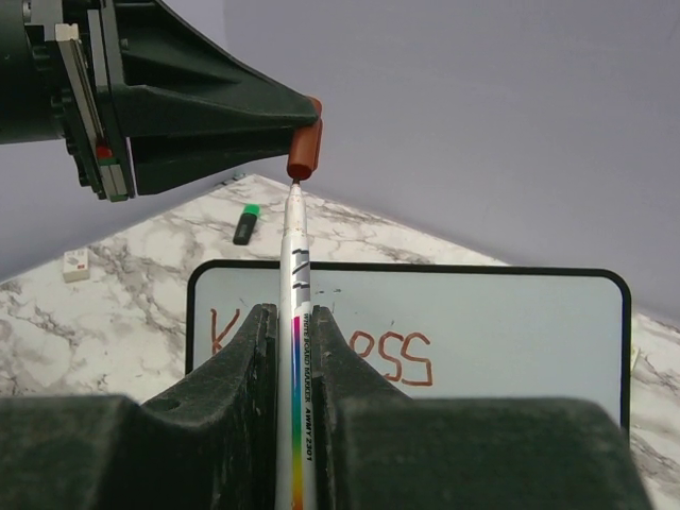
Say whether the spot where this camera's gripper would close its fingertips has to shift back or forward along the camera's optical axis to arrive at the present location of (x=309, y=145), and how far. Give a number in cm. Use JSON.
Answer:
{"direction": "forward", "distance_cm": 4.6}

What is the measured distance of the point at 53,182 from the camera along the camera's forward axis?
638 millimetres

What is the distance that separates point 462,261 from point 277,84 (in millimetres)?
531

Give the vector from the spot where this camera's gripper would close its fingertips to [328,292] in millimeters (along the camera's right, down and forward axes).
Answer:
(6, 6, 164)

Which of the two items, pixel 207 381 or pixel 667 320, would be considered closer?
pixel 207 381

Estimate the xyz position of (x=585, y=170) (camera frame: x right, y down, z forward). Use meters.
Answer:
(0.301, -0.104, 0.583)

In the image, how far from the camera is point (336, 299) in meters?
0.313

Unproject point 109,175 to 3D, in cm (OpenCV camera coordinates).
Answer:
(-9.5, -3.3, 18.5)

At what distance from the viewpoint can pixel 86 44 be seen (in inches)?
6.62

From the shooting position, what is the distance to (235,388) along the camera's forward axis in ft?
0.264

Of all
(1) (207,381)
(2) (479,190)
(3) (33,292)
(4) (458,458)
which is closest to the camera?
(4) (458,458)

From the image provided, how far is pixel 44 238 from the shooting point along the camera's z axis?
2.146ft

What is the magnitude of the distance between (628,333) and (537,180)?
35.0cm

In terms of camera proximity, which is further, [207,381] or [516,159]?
[516,159]

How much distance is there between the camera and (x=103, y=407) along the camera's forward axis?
0.109 feet

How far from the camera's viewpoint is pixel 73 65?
0.482 feet

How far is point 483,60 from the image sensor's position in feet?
1.942

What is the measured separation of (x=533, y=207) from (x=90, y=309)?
0.589m

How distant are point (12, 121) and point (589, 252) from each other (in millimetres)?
642

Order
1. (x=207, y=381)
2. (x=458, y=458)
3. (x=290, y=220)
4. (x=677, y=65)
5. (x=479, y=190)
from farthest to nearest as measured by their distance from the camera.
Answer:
(x=479, y=190), (x=677, y=65), (x=290, y=220), (x=207, y=381), (x=458, y=458)

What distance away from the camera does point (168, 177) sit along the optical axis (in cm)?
19.6

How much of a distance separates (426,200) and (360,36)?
260 millimetres

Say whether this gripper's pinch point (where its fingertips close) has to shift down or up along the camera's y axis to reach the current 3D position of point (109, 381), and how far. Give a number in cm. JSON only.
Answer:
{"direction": "down", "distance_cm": 11.0}

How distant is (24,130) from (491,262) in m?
0.619

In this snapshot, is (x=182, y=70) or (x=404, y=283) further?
(x=404, y=283)

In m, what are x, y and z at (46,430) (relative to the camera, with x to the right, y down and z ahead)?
(-0.021, 0.013, 0.032)

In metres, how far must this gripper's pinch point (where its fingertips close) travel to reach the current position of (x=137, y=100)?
0.095
